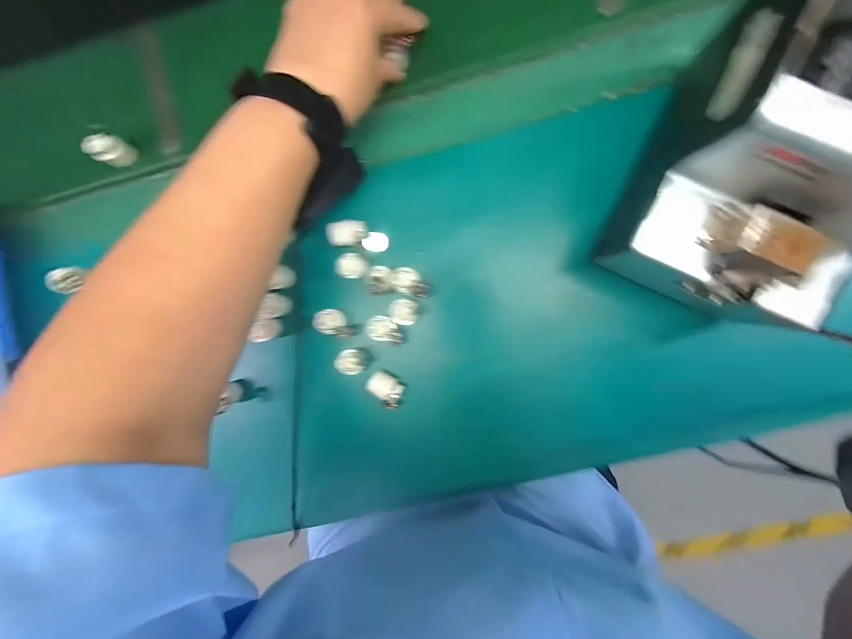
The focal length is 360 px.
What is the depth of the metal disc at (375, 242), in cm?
32.3
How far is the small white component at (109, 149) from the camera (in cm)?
33.5
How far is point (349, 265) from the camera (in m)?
0.30
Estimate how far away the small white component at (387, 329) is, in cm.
30.8
